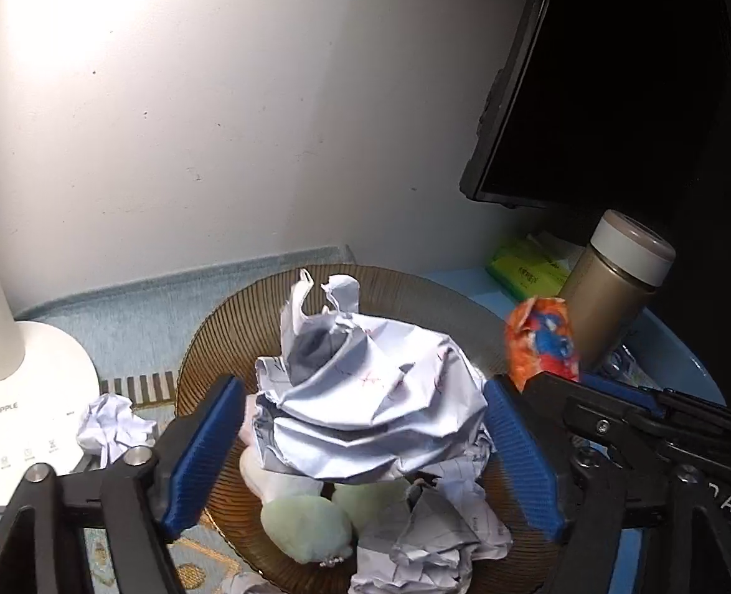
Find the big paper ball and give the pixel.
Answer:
(371, 398)

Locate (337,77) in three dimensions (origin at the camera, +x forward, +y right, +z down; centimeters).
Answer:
(26.6, -2.1, -17.2)

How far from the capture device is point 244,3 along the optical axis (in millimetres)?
192

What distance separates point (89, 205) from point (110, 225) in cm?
2.4

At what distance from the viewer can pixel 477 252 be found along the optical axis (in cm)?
52.1

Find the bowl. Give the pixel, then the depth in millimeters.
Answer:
(215, 354), 219 millimeters

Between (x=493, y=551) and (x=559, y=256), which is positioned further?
(x=559, y=256)

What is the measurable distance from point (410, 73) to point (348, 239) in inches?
6.88

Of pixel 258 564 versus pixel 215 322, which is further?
pixel 215 322

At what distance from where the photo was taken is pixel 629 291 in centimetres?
22.8

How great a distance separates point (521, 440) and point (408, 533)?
10.0 centimetres

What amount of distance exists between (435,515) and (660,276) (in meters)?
0.222

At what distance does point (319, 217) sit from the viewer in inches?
13.67

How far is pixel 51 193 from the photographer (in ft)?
0.653

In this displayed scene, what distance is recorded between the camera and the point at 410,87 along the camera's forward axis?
0.991ft

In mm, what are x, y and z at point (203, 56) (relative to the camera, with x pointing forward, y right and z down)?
(204, -110, -162)

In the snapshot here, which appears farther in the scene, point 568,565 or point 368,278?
point 368,278

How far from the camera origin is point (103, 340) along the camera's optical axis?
25.5cm

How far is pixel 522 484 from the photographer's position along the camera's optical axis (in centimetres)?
8.1
